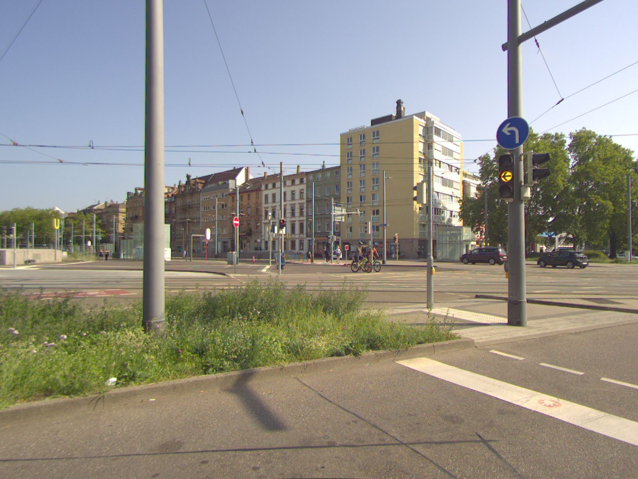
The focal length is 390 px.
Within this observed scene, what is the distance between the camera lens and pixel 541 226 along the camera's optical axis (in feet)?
226

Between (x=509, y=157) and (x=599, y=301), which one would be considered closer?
(x=509, y=157)

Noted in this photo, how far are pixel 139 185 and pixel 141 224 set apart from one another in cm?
52

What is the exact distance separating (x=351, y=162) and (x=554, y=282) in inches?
2337

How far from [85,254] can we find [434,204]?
5362cm

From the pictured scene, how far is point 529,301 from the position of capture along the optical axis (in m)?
10.4

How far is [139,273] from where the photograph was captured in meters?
5.51

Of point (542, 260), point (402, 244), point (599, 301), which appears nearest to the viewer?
point (599, 301)

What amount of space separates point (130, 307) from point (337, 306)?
11.6 ft

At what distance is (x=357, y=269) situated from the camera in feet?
79.8

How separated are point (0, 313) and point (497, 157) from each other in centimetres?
823

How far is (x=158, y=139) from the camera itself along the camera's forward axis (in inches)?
220

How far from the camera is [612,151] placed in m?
60.4

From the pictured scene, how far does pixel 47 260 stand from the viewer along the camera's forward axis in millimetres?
38303

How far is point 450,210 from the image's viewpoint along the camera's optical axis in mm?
73025

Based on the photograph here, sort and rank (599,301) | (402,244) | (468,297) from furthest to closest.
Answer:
(402,244) > (468,297) > (599,301)

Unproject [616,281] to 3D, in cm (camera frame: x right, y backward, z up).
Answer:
(1267, -1653, -170)

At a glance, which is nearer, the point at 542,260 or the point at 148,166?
the point at 148,166

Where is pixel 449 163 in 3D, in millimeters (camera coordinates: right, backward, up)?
(24347, -73176, 13642)

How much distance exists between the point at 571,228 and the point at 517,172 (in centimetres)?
5263

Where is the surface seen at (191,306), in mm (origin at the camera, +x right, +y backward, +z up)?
(-2256, -6998, -1149)

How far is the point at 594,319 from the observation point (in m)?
7.65

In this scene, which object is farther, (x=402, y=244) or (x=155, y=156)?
(x=402, y=244)
